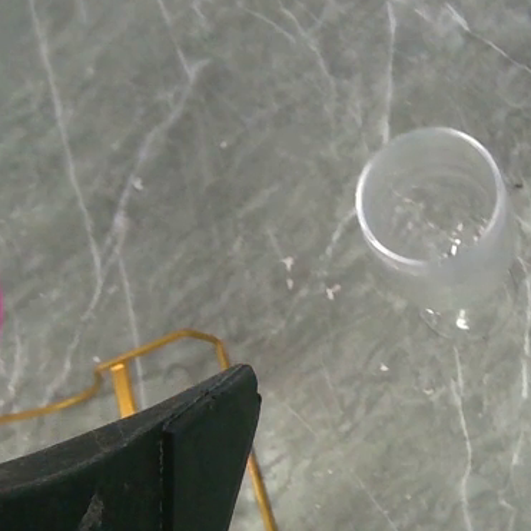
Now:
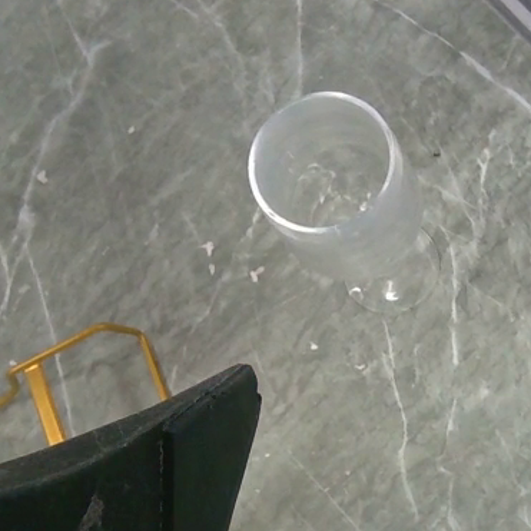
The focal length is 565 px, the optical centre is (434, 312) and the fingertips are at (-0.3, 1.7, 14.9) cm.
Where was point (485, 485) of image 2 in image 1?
out of view
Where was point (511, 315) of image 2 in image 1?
out of view
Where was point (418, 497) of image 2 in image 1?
[477, 528]
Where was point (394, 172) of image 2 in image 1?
[501, 209]
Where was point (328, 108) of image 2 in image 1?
[440, 143]
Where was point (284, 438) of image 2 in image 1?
[347, 456]
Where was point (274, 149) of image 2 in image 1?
[382, 178]
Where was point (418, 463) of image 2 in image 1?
[480, 494]
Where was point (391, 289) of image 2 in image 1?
[463, 317]
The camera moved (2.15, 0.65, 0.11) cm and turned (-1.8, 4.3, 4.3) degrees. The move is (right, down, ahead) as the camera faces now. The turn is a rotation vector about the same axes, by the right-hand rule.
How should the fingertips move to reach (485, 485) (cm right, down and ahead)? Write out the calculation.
In image 1: out of view, so can't triangulate
Depth ~ 36.8 cm
Right of the camera ~ 3.4 cm
Down from the camera ~ 11.4 cm
Offset = (right, down, depth) - fingertips = (3.4, 11.4, 36.8) - (-0.3, 1.7, 14.9) = (3.7, 9.7, 21.9) cm
Is that point where the fingertips would close? no
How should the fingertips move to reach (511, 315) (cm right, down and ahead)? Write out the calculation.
In image 1: out of view, so can't triangulate
Depth ~ 38.2 cm
Right of the camera = (x - centre x) * depth / focal length = (511 - 434) * 38.2 / 565 = 5.2 cm
Down from the camera = (y - centre y) * depth / focal length = (315 - 312) * 38.2 / 565 = 0.2 cm
Offset = (right, down, depth) - fingertips = (5.2, 0.2, 38.2) - (-0.3, 1.7, 14.9) = (5.5, -1.5, 23.3) cm
Is that point where the fingertips would close? no
